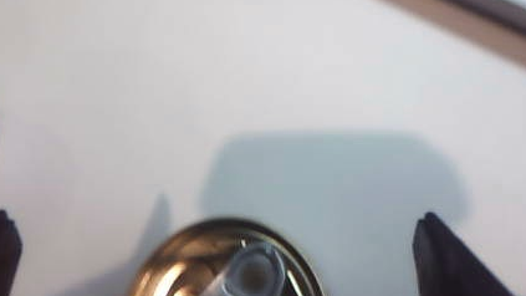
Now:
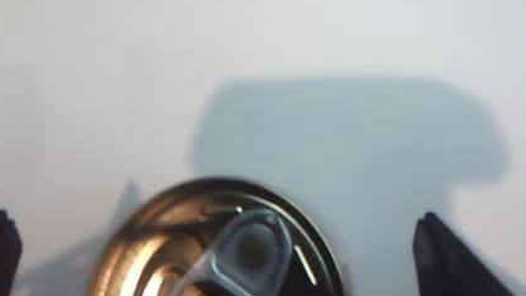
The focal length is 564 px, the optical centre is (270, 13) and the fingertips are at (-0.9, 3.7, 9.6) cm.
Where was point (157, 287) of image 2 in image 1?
out of view
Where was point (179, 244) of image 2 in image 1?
[195, 271]
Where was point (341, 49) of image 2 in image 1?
[327, 110]
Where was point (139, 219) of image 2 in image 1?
[163, 251]
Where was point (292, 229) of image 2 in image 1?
[285, 259]
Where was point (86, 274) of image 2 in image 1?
[120, 295]
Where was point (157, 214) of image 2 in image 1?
[177, 247]
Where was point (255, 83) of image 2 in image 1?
[254, 138]
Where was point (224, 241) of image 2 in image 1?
[231, 269]
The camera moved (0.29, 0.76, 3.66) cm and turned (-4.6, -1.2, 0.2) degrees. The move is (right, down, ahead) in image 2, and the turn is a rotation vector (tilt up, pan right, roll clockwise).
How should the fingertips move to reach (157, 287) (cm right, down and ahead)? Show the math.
Same point in image 1: out of view, so can't triangulate
Depth ≈ 11.8 cm
Right of the camera = (x − centre x) × depth / focal length = (157 − 270) × 11.8 / 564 = -2.4 cm
Down from the camera = (y − centre y) × depth / focal length = (287 − 13) × 11.8 / 564 = 5.7 cm
From the fingertips = (right, down, depth) − fingertips = (-2.4, 5.7, 11.8) − (-0.9, 3.7, 9.6) = (-1.5, 2.0, 2.2) cm
Would the fingertips close on that exact spot? no
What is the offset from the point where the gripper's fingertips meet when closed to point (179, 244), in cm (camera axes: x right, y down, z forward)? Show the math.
Same point in image 1: (195, 271)
Lens distortion: small
Corrected for the turn = (195, 271) rotated by (4.6, 1.2, -0.2) degrees = (210, 218)
Shift in x = 210 − 179 = 31 px
Pixels from centre = 210 − 270 = -60 px
Depth = (focal length × move right − pixels from centre × move ahead) / shift = (564 × 0.29 − (-60) × 3.66) / 31 = (163.56 − (-219.6)) / 31 = 383.16 / 31 = 12.4 cm
Right of the camera = (x − centre x) × depth / focal length = (179 − 270) × 12.4 / 564 = -2.0 cm
Down from the camera = (y − centre y) × depth / focal length = (244 − 13) × 12.4 / 564 = 5.1 cm
From the fingertips = (right, down, depth) − fingertips = (-2.0, 5.1, 12.4) − (-0.9, 3.7, 9.6) = (-1.1, 1.4, 2.8) cm
Would the fingertips close on that exact spot? no
